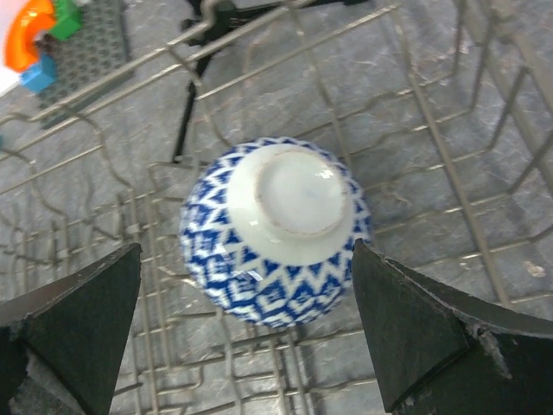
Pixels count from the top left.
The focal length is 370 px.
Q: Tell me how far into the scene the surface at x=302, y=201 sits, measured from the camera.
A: I'd say 7.2 in.
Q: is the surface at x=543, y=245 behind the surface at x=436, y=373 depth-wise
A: Yes.
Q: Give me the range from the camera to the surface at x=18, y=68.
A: Roughly 15.2 in from the viewpoint.
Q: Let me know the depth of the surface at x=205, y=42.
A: Close to 11.8 in.
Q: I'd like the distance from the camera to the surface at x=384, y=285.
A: 4.6 in.
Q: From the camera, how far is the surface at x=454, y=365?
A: Somewhere near 3.1 in.
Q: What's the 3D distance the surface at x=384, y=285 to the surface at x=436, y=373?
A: Roughly 1.3 in.
